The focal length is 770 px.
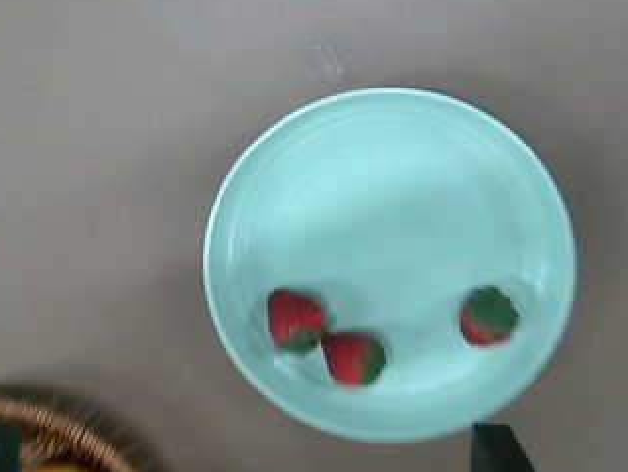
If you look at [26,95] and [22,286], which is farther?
[22,286]

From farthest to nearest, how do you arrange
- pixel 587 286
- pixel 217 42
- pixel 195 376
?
pixel 195 376
pixel 587 286
pixel 217 42

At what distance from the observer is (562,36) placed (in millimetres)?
397

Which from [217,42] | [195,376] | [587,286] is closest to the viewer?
[217,42]

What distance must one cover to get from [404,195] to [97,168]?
0.573 feet

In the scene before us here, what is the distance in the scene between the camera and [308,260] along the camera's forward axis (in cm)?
43.4

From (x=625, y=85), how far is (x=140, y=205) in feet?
0.900

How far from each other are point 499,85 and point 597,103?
0.053m

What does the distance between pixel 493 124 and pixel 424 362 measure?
0.143 metres

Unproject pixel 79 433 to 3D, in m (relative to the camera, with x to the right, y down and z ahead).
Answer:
(-0.132, 0.110, 0.440)

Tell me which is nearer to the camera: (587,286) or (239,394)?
(587,286)

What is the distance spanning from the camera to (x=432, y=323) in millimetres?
439

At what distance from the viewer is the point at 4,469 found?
0.484ft

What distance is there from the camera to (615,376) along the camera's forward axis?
1.472 ft

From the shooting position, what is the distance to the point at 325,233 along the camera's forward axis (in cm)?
43.0

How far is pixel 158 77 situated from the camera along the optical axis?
16.37 inches

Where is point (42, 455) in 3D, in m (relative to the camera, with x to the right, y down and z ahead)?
(-0.164, 0.131, 0.471)

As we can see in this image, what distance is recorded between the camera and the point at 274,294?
434mm

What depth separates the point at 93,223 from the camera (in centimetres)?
44.2

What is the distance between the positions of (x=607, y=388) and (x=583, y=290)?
61 millimetres

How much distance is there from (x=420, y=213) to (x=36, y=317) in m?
0.236

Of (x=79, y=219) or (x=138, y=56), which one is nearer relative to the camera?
(x=138, y=56)

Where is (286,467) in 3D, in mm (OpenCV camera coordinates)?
(-17, 138, 478)
